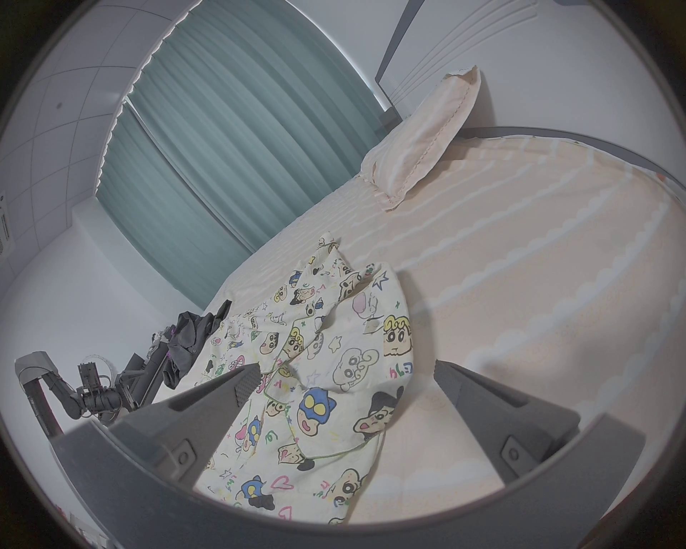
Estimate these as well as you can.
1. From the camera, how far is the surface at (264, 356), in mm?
I'd say 281 mm.
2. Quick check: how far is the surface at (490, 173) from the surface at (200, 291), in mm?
That's roughly 3053 mm.
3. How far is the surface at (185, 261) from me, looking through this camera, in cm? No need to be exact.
Roughly 193 cm.
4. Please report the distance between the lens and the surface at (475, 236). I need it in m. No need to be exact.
Its depth is about 0.20 m.
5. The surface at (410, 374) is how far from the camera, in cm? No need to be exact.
It's roughly 12 cm from the lens.
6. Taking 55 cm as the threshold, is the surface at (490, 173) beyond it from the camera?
no
